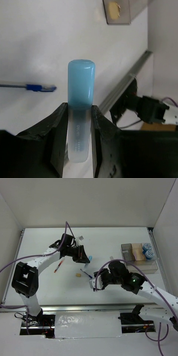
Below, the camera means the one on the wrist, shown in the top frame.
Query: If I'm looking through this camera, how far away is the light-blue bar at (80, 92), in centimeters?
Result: about 13.1 centimeters
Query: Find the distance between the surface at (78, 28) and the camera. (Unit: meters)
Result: about 0.313 meters
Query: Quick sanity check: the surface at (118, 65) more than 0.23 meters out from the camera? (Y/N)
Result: Y
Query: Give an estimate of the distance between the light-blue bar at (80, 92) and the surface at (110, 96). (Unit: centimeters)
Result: about 37.8 centimeters
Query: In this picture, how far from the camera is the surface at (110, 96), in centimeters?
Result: about 50.0 centimeters
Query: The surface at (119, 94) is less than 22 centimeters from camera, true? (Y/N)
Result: N
